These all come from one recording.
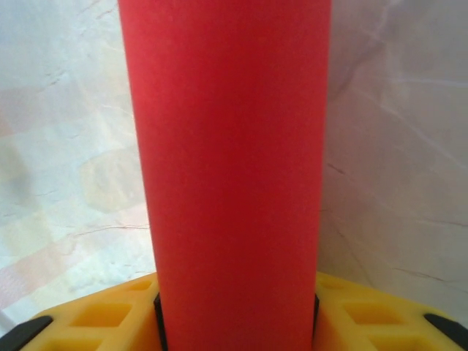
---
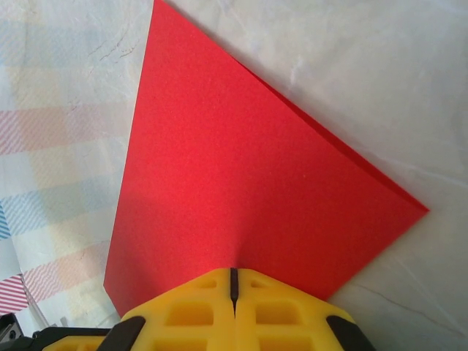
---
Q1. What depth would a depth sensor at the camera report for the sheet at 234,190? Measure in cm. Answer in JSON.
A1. {"answer_cm": 8.5}

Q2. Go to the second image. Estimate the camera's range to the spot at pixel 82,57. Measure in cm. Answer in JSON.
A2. {"answer_cm": 13.9}

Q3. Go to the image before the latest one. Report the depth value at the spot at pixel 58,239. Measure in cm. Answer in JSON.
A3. {"answer_cm": 21.6}

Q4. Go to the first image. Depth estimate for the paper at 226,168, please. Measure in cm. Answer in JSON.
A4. {"answer_cm": 5.1}

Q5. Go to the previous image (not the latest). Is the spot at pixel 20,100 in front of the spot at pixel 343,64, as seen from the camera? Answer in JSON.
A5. {"answer": false}

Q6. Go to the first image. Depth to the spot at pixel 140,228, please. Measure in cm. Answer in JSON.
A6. {"answer_cm": 14.6}

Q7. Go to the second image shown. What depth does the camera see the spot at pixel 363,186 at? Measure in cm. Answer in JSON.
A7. {"answer_cm": 5.9}

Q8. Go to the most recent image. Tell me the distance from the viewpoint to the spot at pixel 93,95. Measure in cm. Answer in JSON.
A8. {"answer_cm": 14.1}

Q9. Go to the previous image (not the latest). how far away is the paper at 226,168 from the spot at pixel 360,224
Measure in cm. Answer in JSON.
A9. {"answer_cm": 5.0}

